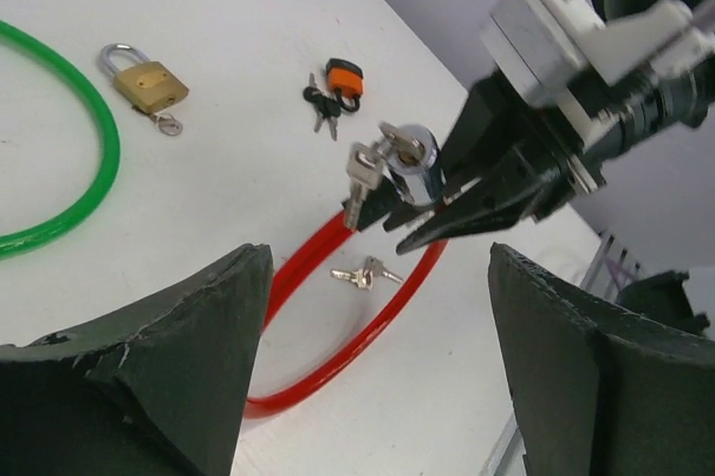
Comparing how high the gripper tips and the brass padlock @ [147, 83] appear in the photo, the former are lower.
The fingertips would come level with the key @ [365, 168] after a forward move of 5 cm.
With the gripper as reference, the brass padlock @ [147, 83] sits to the left.
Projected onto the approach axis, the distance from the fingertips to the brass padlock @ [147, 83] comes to 24 cm.
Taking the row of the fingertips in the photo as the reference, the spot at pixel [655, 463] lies below it.
